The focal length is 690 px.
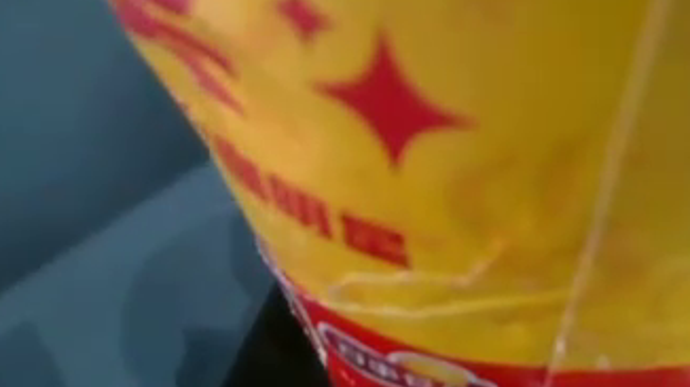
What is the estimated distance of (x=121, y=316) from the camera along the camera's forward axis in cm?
25.0

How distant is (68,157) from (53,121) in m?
0.020

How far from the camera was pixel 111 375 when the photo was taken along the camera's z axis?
0.240 m

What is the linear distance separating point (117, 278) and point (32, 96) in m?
0.096

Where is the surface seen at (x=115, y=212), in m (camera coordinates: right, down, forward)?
(-0.084, 0.007, 0.271)

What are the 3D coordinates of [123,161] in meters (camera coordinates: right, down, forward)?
(-0.084, -0.013, 0.283)

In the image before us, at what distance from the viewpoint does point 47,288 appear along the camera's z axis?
0.843ft

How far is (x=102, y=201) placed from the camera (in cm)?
27.4

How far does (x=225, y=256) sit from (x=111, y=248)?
41mm

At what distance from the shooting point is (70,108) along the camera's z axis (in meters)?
0.298

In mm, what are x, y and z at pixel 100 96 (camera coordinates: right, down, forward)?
(-99, -40, 301)

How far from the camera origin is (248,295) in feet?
0.825

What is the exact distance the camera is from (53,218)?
271 mm

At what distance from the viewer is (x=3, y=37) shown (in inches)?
12.63

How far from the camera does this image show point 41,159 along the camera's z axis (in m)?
0.286
